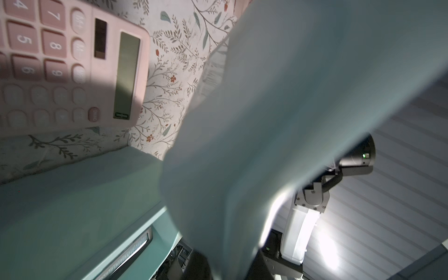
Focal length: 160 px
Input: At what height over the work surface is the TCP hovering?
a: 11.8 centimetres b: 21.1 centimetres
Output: b
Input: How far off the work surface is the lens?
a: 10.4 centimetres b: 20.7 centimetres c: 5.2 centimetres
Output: b
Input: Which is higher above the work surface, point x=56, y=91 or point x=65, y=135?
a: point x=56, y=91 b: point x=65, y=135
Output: a
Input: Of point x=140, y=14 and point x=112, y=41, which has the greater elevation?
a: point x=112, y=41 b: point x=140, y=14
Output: a
